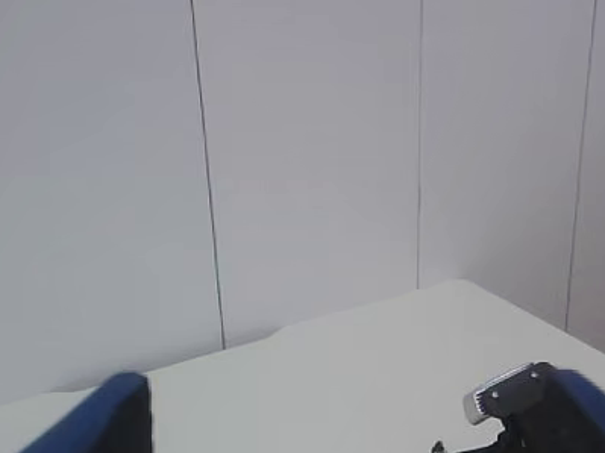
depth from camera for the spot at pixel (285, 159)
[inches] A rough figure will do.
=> Looks like 47 inches.
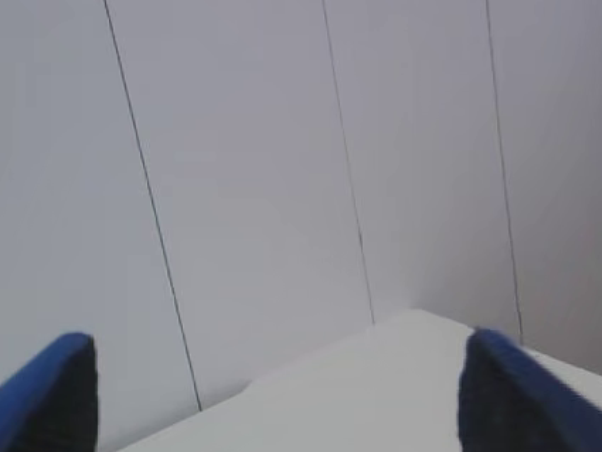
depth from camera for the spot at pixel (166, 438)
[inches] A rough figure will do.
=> Looks like 47 inches.
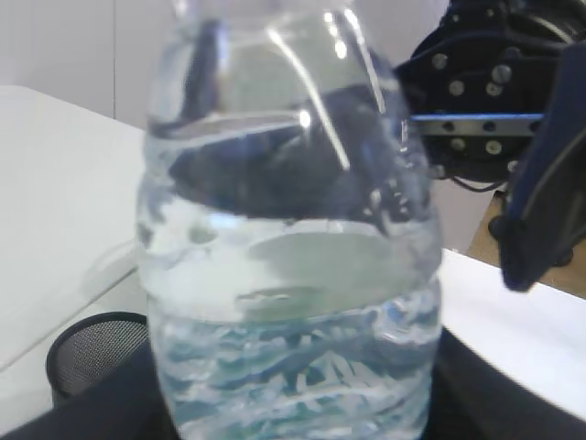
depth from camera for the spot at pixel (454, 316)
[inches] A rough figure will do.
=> Looks like 24 inches.
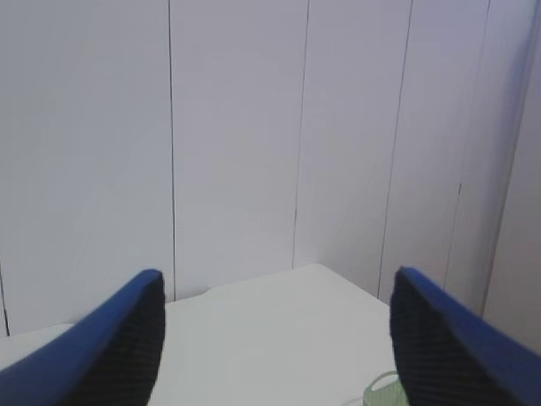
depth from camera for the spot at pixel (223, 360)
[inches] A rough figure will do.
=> Looks like 39 inches.
